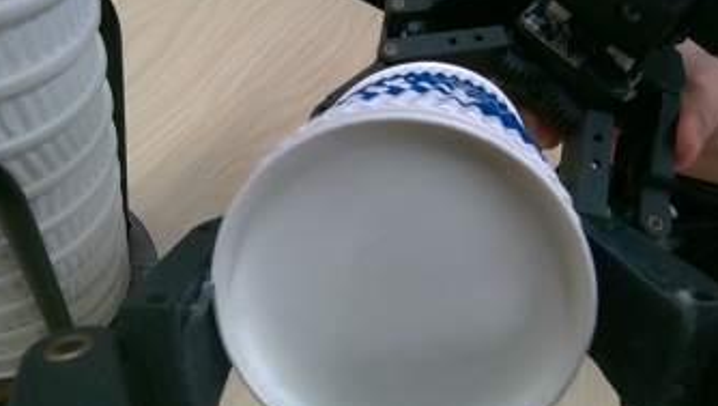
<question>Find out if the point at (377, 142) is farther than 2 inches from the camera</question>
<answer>Yes.</answer>
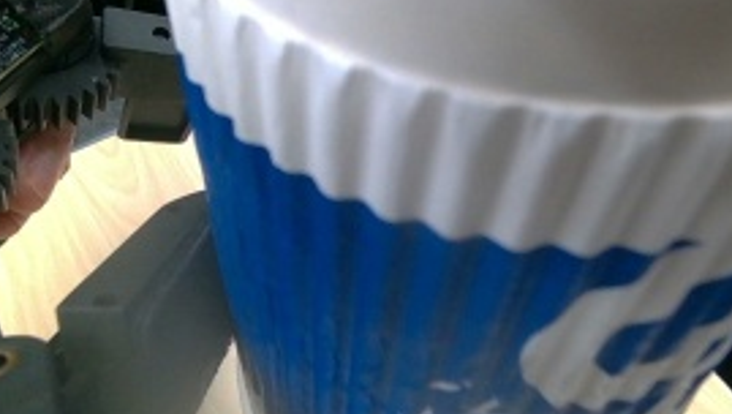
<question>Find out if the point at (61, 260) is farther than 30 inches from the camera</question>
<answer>No.</answer>
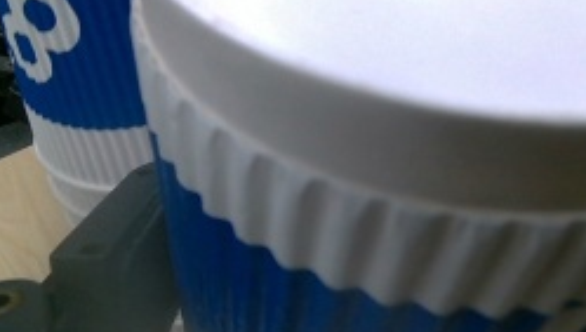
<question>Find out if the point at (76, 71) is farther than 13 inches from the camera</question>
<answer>No.</answer>
